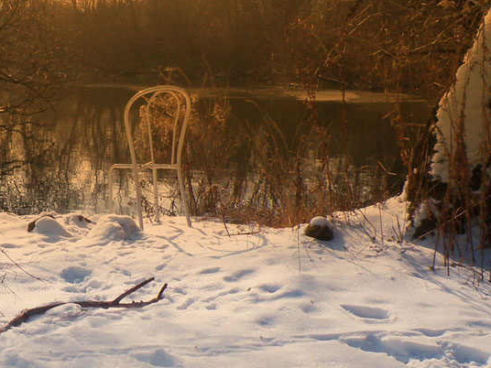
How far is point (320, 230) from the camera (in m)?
4.836
